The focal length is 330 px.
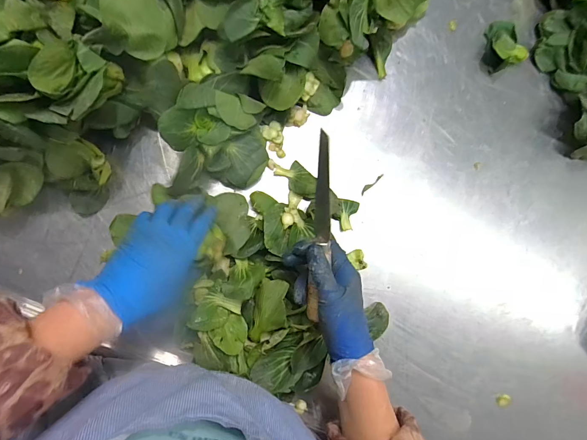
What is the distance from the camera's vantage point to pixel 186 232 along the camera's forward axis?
1.150 feet

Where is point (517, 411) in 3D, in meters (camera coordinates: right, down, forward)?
(0.316, 0.271, 0.458)

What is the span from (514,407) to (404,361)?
0.574 feet

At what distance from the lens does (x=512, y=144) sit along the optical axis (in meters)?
0.484

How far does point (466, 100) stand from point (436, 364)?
38.2 cm

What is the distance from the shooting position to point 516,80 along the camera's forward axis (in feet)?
1.606

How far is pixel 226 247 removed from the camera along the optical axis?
16.00 inches

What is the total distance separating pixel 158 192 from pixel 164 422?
27.5cm

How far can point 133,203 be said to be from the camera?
427 millimetres

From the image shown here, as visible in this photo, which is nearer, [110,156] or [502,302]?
[110,156]

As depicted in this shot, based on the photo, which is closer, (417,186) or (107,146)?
(107,146)

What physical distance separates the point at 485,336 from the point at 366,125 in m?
0.344

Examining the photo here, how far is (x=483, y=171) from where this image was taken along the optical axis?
0.480 metres

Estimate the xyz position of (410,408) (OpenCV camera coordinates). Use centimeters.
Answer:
(16.1, 25.9, 44.5)

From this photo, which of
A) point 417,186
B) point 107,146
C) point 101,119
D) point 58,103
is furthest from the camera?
point 417,186

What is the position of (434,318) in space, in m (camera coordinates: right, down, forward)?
(0.198, 0.139, 0.457)

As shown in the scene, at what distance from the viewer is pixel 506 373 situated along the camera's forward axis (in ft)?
1.526

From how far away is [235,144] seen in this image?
1.386 ft

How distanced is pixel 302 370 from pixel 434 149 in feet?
1.160

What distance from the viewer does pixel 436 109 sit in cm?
47.7

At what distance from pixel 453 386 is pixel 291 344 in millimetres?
242

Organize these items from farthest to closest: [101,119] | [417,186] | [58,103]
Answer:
[417,186], [101,119], [58,103]

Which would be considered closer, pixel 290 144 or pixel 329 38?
pixel 329 38
